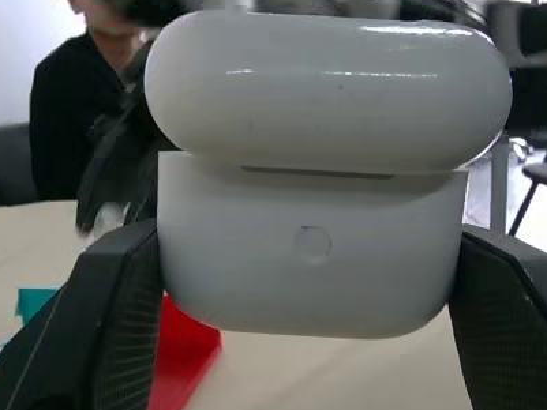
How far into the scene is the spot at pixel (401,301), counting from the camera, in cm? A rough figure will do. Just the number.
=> 9
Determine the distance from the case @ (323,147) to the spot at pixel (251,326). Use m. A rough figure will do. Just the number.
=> 0.03
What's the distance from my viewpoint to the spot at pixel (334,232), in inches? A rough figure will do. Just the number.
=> 3
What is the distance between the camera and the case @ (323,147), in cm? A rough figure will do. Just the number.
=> 8
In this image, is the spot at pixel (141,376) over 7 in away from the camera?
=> No
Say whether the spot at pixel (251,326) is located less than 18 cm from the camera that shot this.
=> Yes
